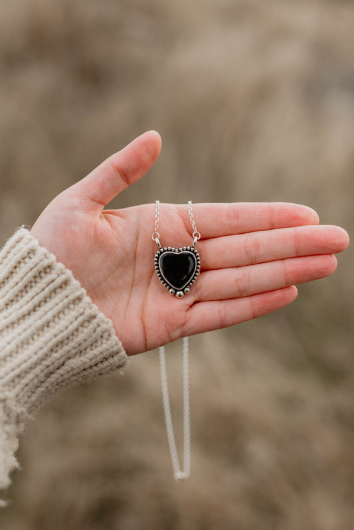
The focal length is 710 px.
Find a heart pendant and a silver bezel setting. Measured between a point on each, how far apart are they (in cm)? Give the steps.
Heart pendant: at (177, 268), depth ≈ 40.0 cm
Silver bezel setting: at (165, 281), depth ≈ 40.4 cm
Gap in the image plane ≈ 1.0 cm
Depth gap = 40.4 - 40.0 = 0.4 cm
Straight-line distance = sqrt(gap in the image plane^2 + depth gap^2) = sqrt(1.0^2 + 0.4^2) = 1.1 cm
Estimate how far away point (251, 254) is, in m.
0.403
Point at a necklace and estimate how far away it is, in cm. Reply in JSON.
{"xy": [177, 284], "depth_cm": 40.3}
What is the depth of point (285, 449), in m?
0.493
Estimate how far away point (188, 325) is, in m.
0.407
